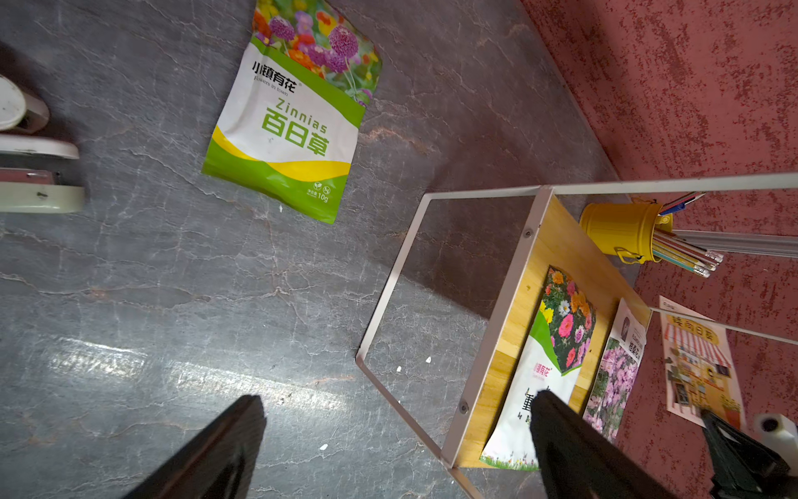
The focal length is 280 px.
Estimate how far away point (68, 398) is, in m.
0.20
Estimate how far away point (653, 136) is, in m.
0.53
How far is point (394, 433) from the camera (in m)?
0.37
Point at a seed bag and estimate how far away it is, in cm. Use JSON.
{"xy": [284, 141], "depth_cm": 25.2}
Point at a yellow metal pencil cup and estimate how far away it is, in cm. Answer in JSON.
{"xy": [619, 226], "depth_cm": 49.6}
